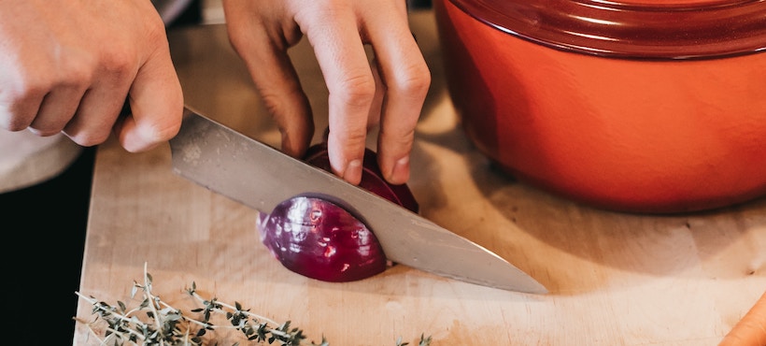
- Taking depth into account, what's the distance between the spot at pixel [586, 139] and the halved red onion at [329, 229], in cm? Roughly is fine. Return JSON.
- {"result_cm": 13}
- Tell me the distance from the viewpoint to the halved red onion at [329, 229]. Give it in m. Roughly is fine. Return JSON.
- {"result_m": 0.57}
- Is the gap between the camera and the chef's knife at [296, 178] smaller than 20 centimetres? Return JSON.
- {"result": false}
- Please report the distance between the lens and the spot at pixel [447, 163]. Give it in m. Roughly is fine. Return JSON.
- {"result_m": 0.65}
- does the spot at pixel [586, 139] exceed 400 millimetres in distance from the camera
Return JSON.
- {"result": true}
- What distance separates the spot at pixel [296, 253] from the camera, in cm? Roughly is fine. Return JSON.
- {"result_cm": 58}
